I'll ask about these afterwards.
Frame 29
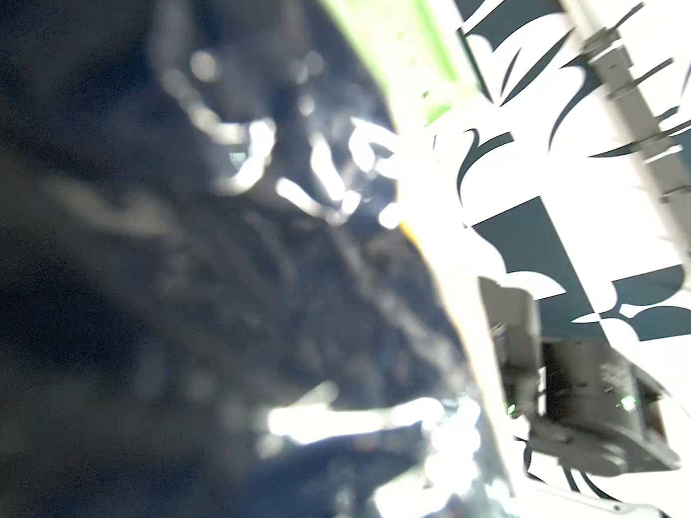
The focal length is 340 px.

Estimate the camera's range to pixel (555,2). 54.7 cm
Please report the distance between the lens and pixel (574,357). 27.3 cm
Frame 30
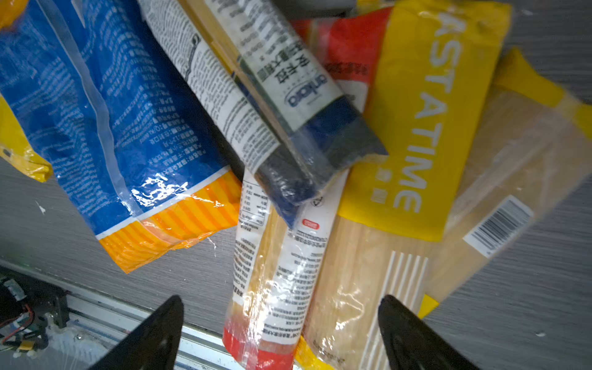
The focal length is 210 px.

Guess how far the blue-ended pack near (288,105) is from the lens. 12.0 cm
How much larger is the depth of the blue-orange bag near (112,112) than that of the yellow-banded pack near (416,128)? 4.6 cm
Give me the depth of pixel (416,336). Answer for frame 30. 6.9 cm
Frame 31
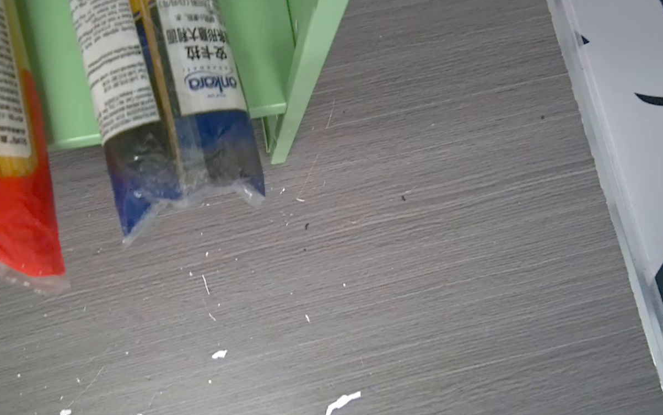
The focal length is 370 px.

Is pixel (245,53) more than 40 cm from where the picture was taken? no
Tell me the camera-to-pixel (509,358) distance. 35.7 cm
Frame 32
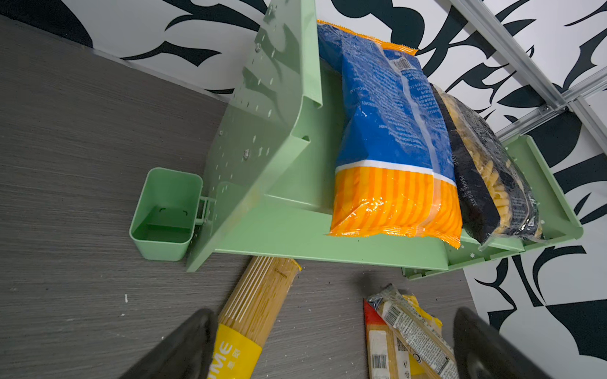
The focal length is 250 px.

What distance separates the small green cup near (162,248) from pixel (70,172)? 18.7 cm
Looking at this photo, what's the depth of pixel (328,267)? 51.4 cm
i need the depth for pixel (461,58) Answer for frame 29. 32.1 cm
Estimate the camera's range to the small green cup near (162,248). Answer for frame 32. 32.0 cm
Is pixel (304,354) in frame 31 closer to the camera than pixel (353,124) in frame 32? no
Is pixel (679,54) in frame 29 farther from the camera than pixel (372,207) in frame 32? yes
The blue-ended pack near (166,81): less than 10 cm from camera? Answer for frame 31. no
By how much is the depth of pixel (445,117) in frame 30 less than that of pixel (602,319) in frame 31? 25.8 cm
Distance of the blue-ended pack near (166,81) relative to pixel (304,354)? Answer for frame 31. 23.5 cm
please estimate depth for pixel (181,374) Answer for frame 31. 29.0 cm
